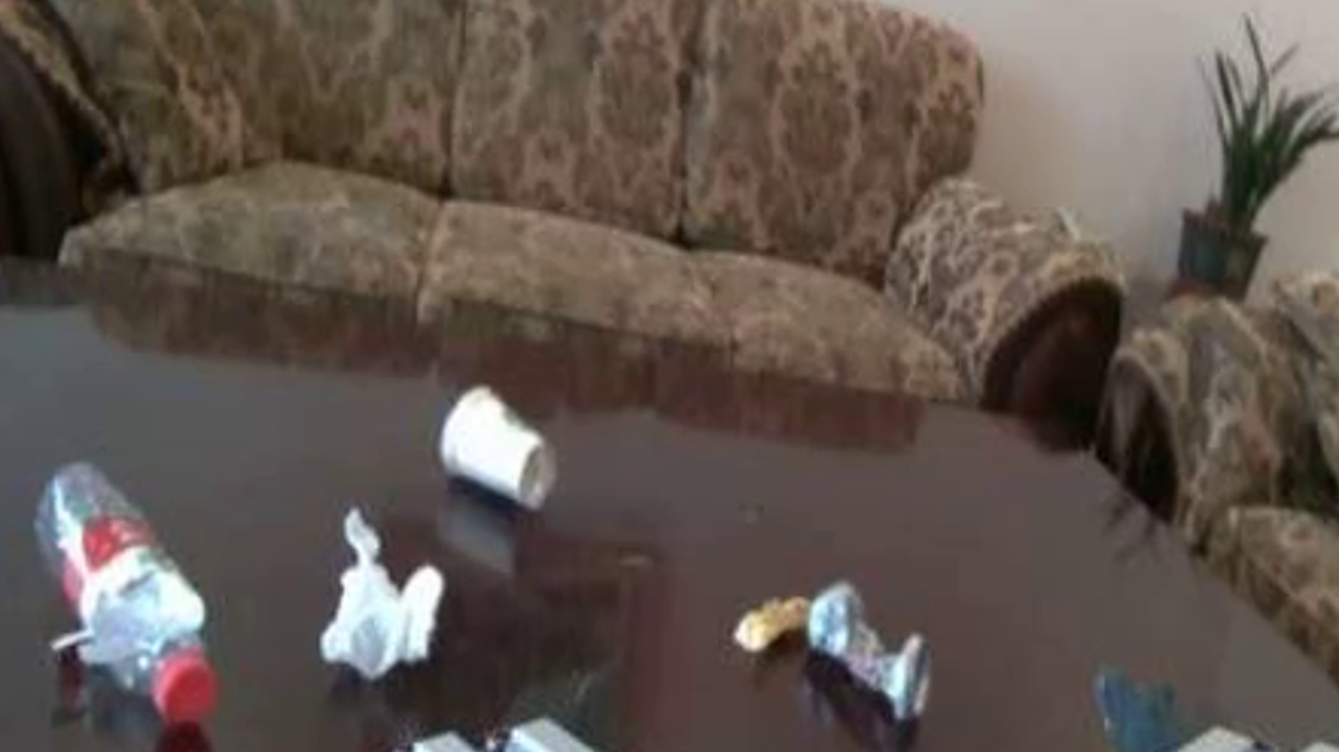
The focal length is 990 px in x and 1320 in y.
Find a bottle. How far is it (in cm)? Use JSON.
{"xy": [141, 613], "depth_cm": 68.3}
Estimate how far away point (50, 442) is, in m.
0.902
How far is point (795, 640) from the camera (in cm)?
93.1
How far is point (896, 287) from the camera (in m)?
2.496
